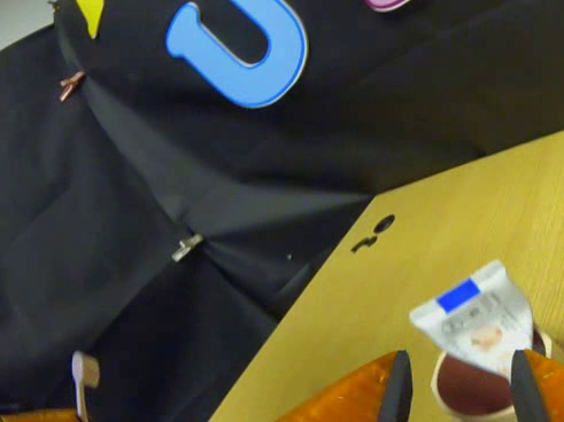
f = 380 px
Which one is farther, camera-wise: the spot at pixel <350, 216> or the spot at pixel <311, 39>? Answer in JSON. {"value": "spot at pixel <350, 216>"}
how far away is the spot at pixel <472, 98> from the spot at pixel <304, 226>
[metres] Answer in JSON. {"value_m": 0.591}
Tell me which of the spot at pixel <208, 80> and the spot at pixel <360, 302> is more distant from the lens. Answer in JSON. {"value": "spot at pixel <208, 80>"}
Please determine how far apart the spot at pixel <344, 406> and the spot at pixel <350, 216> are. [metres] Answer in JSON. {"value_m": 0.810}
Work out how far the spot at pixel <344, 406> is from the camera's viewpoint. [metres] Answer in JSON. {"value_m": 0.107}
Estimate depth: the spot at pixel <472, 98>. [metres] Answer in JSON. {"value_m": 0.463}
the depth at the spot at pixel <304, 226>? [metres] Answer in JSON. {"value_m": 0.964}
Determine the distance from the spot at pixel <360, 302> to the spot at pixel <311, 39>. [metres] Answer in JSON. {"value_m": 0.467}
